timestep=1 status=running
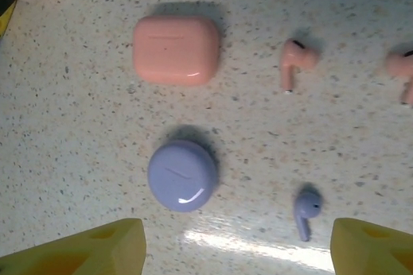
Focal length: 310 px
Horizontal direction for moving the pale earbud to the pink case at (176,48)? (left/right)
Left.
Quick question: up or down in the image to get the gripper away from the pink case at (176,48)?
Down.
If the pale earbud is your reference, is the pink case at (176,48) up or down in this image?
Up.
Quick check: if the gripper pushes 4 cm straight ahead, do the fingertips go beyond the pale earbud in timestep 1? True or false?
False.
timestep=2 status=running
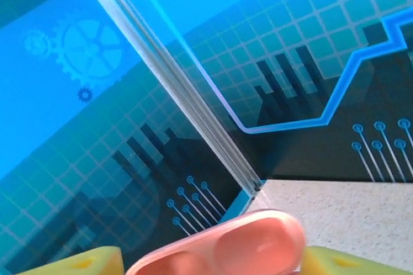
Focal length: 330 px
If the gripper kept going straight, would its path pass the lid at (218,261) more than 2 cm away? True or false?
False.
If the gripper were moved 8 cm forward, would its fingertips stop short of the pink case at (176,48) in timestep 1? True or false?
True.
